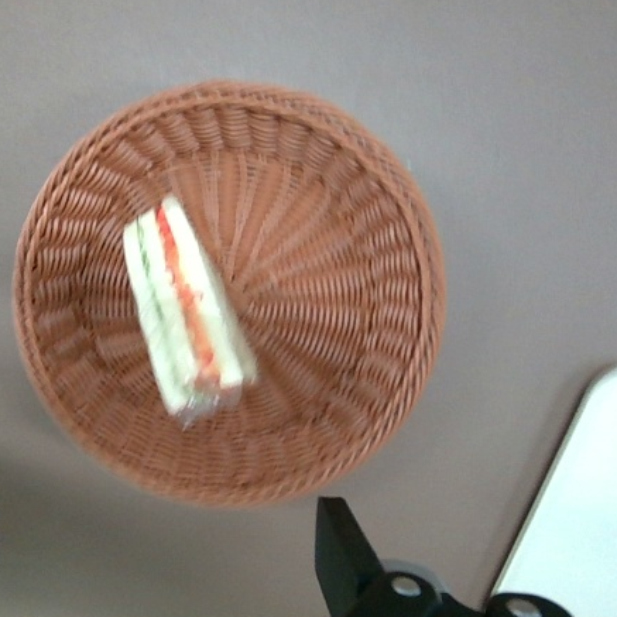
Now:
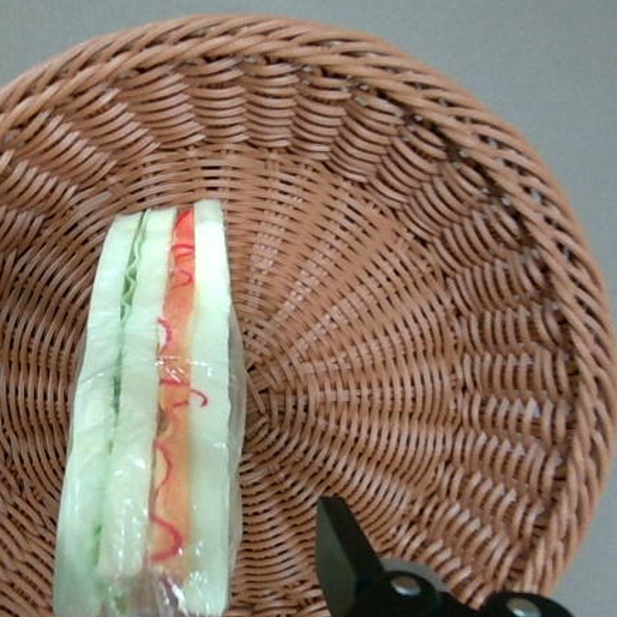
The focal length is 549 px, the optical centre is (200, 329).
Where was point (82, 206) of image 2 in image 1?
[104, 230]
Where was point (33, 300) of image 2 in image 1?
[99, 293]
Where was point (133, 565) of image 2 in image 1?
[194, 374]
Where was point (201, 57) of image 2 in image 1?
[131, 129]
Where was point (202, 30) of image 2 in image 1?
[125, 116]
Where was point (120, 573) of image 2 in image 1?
[189, 381]
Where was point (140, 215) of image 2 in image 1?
[136, 221]
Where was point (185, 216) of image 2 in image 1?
[159, 211]
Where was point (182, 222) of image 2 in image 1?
[159, 214]
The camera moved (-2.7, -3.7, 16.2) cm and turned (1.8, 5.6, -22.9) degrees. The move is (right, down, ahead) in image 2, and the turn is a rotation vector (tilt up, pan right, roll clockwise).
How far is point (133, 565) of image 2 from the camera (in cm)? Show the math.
Match in image 1: (194, 374)
Lens distortion: small
Corrected for the turn = (194, 374) rotated by (-1.8, -5.6, 22.9) degrees = (121, 375)
Disparity in y = 375 − 565 = -190 px
Pixels from centre = 375 − 329 = 46 px
Depth = (focal length × move down − pixels from centre × move ahead) ÷ disparity = (549 × (-3.7) − 46 × 16.2) ÷ (-190) = (-2031.3 − 745.2) ÷ (-190) = -2776.5 ÷ (-190) = 14.6 cm
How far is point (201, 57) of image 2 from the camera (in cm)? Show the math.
Match in image 1: (131, 129)
Lens distortion: small
Corrected for the turn = (131, 129) rotated by (-1.8, -5.6, 22.9) degrees = (159, 124)
Disparity in y = 124 − 57 = 67 px
Pixels from centre = 124 − 329 = -205 px
Depth = (focal length × move down − pixels from centre × move ahead) ÷ disparity = (549 × (-3.7) − (-205) × 16.2) ÷ 67 = (-2031.3 − (-3321)) ÷ 67 = 1289.7 ÷ 67 = 19.2 cm
